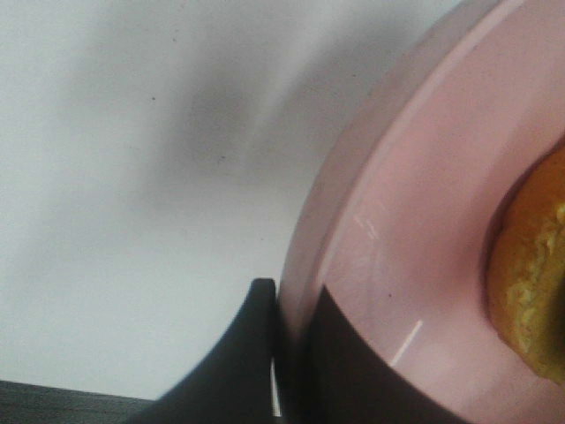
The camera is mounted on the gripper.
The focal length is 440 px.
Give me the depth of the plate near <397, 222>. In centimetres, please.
Roughly 11.4 centimetres from the viewpoint.
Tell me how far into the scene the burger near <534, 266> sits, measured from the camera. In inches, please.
Roughly 4.9 inches from the viewpoint.
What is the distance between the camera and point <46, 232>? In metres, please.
Roughly 0.184 metres from the viewpoint.
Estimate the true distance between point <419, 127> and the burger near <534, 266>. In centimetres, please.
Roughly 5.7 centimetres in a straight line.
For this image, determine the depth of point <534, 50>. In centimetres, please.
I'd say 10.4 centimetres.
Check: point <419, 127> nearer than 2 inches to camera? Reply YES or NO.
NO
